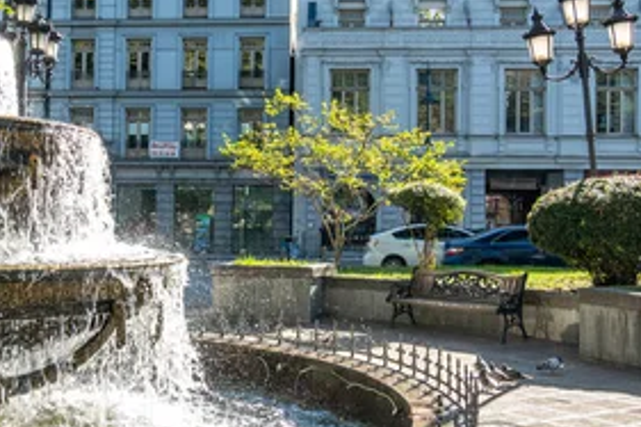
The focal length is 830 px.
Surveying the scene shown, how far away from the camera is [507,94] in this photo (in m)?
32.1

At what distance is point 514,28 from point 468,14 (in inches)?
71.6

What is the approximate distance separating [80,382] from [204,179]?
2561cm

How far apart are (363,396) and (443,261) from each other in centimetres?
1539

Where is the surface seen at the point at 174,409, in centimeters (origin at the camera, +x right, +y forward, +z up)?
(-135, 754, -180)

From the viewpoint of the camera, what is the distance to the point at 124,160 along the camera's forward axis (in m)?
33.9

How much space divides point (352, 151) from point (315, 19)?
13.9 metres

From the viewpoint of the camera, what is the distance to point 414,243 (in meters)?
24.0

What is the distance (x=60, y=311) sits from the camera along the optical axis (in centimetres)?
429

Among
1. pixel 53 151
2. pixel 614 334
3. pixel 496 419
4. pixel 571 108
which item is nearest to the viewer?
pixel 53 151

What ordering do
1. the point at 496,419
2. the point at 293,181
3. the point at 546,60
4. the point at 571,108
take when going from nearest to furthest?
the point at 496,419 → the point at 546,60 → the point at 293,181 → the point at 571,108

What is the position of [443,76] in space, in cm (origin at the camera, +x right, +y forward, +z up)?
(464, 3229, 525)

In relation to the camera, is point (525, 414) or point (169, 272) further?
point (525, 414)

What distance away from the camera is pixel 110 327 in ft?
15.2

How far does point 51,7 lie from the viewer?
34.3 m

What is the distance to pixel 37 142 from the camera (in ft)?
15.5

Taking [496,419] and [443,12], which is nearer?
[496,419]

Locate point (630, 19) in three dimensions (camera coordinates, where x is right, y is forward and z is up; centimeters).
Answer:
(406, 1140, 257)

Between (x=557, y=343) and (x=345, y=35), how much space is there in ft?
74.0

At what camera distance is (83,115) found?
1351 inches

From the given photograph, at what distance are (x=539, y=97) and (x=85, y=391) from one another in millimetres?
26546

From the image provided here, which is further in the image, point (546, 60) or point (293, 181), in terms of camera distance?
point (293, 181)

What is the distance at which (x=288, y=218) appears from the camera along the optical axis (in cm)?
3340
